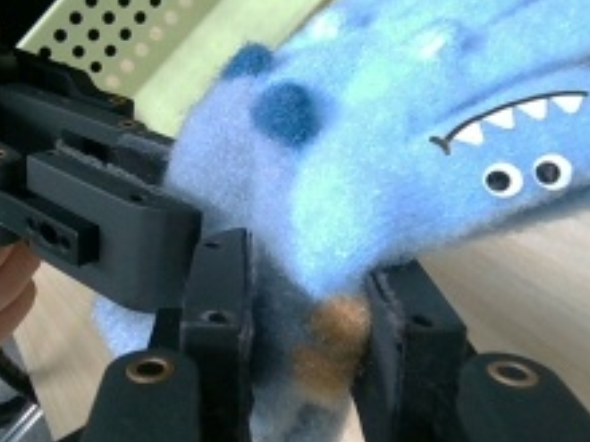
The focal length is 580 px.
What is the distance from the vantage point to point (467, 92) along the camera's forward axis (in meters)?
0.09

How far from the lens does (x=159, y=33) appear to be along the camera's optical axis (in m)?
0.40

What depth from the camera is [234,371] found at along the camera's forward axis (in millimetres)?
70

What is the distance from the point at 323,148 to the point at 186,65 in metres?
0.31

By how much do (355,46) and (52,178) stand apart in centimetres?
6.6

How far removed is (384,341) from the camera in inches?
3.16

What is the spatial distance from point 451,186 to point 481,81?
17 mm

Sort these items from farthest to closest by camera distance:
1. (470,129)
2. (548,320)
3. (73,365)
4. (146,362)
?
(73,365) → (548,320) → (470,129) → (146,362)

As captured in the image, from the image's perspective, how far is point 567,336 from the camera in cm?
20.4

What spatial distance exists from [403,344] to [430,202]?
1.04 inches

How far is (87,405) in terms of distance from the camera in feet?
0.98

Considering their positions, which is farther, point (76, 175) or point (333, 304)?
point (76, 175)

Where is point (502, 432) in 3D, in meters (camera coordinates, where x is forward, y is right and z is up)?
(0.058, 0.020, -0.021)

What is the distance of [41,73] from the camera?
179 millimetres

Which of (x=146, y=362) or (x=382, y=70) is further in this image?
(x=382, y=70)

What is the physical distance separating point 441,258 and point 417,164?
15.4cm

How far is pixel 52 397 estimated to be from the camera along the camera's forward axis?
31.6cm

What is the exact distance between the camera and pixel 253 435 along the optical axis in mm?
93

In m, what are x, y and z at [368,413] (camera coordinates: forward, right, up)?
(0.088, 0.011, -0.029)

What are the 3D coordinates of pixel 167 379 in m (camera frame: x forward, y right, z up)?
(0.064, -0.014, -0.018)

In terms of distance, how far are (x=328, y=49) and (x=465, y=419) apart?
0.07 meters

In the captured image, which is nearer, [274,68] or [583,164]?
[583,164]

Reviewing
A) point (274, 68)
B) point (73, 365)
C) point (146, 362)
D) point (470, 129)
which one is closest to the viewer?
point (146, 362)
